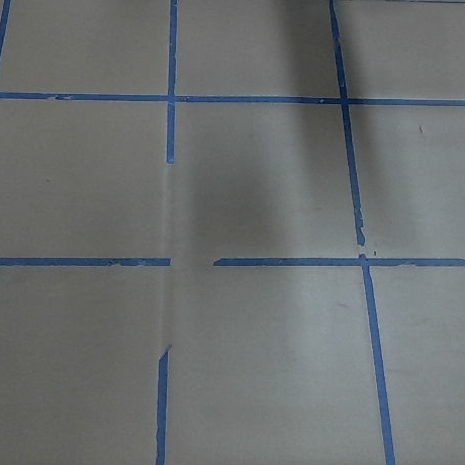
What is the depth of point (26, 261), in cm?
84.3
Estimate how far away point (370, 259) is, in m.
0.866
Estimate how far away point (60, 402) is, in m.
0.766
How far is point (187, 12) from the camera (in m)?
1.039
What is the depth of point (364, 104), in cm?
98.4
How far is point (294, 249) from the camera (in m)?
0.867
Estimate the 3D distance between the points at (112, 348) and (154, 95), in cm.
35.1
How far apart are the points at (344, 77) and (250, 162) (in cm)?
19.5
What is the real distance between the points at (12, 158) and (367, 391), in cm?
52.3
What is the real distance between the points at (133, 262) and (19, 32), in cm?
39.7
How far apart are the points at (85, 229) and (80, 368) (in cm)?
16.8
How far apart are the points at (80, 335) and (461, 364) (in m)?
0.438
